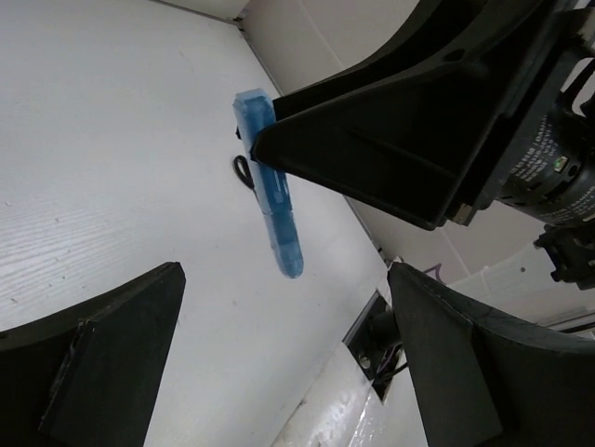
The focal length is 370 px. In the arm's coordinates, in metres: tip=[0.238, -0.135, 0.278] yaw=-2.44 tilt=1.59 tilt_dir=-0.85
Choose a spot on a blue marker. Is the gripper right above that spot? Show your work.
Blue marker: at (255, 112)
Where the gripper would land: (61, 402)
Error right in the picture ≈ -0.044 m (measured in the arm's xy plane; from this camera angle, the point appears right of the landing spot)
Error up in the picture ≈ 0.030 m
Picture right, in the arm's axes = (cos(yaw), sin(yaw)) = (cos(-2.44), sin(-2.44)) = (-0.764, -0.645)
Picture up, in the arm's axes = (-sin(yaw), cos(yaw)) = (0.645, -0.764)
Move = error right * picture right + error up * picture up = -0.044 * (-0.764, -0.645) + 0.030 * (0.645, -0.764) = (0.053, 0.005) m
Target = tip + move = (0.238, -0.135) + (0.053, 0.005) = (0.291, -0.130) m
Length of the move = sqrt(0.053^2 + 0.005^2) = 0.053 m
Lined up (within 0.02 m)? 0.053 >= 0.02, so no
